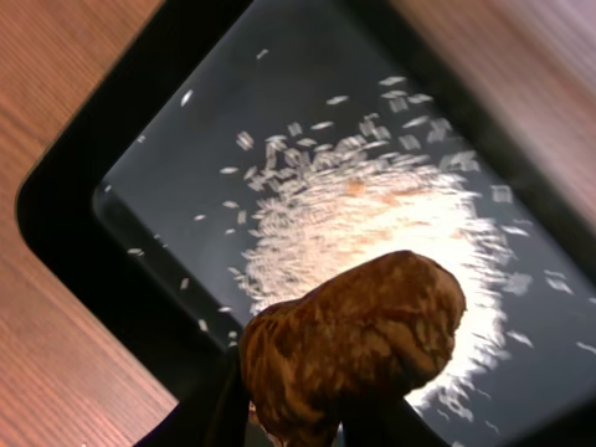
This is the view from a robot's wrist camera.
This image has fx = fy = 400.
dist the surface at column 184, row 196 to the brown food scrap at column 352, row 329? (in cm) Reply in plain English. roughly 15.7 cm
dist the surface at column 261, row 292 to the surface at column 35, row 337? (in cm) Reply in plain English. roughly 15.6 cm
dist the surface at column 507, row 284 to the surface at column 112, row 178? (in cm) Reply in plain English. roughly 20.6 cm
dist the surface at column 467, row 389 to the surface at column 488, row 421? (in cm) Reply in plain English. roughly 2.2 cm
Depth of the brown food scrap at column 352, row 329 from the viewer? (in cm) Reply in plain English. Looks like 7.1 cm.
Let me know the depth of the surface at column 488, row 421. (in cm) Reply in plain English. I'd estimate 20.8 cm.
